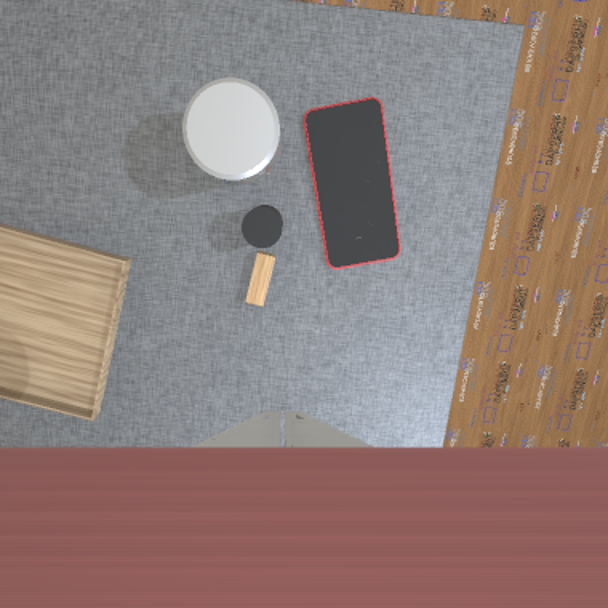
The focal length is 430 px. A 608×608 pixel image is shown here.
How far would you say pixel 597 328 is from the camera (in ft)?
4.938

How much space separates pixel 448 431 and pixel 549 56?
4.089 feet

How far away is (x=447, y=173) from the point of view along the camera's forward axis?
1.422ft

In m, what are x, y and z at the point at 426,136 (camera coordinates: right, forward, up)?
(0.121, 0.423, 0.166)

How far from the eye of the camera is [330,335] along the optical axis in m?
0.474

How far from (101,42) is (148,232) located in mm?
185

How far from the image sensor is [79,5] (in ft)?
1.239

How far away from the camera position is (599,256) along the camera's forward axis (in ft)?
4.719

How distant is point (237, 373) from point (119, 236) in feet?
0.642

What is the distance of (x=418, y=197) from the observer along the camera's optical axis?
439 millimetres

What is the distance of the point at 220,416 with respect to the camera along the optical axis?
49.5 centimetres

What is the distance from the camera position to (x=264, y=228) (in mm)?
383

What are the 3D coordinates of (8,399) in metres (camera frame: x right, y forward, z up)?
(-0.323, 0.460, -0.104)

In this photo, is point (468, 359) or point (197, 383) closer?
point (197, 383)

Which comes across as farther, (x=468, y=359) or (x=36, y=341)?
(x=468, y=359)

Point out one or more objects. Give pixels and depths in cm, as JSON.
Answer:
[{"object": "tray", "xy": [15, 312], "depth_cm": 45.0}, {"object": "phone", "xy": [352, 183], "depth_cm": 42.4}, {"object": "cylinder", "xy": [263, 226], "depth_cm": 38.3}, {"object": "block", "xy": [260, 277], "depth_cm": 43.4}, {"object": "can", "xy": [232, 130], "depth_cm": 31.2}]

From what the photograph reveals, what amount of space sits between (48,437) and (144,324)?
0.184 metres
